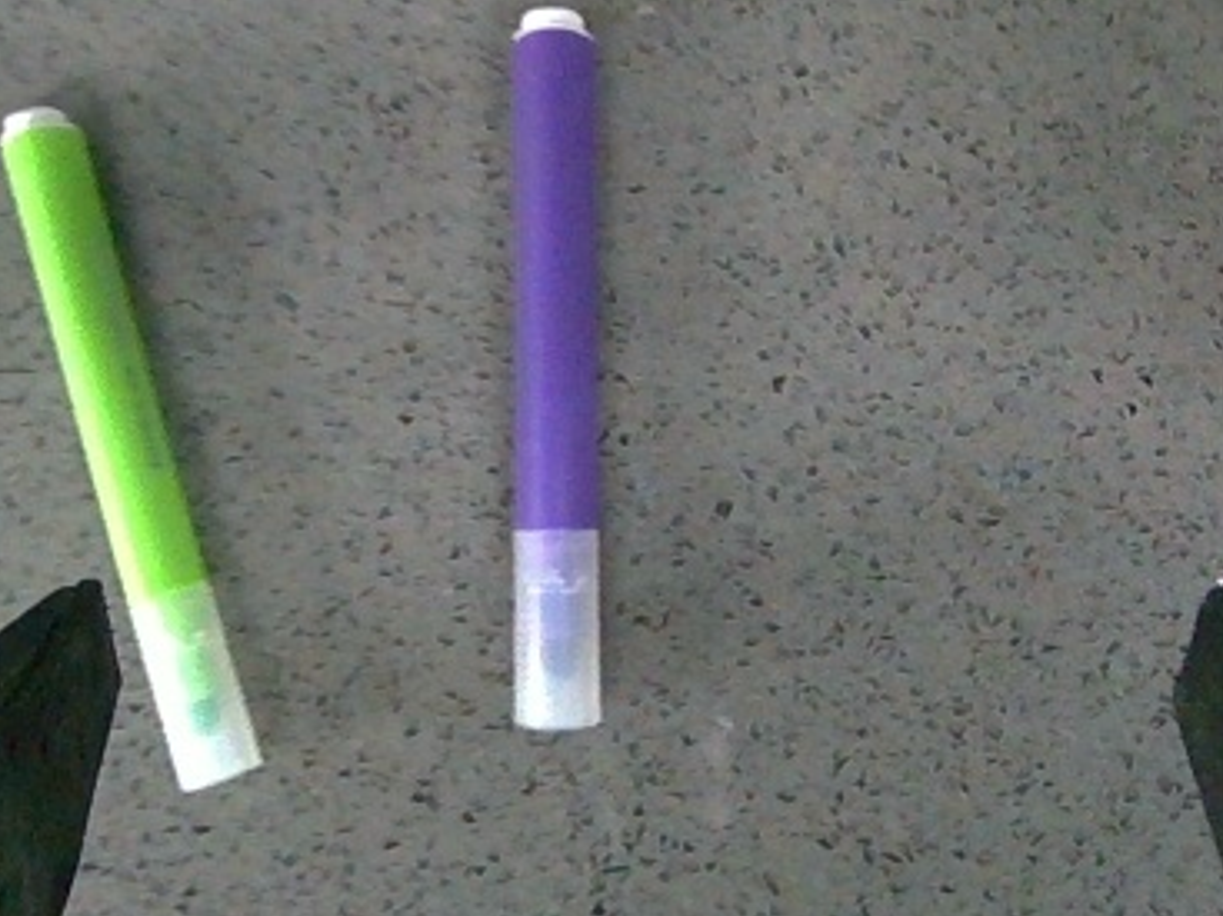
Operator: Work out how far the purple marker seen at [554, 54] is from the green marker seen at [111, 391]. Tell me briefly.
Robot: 4.1 inches
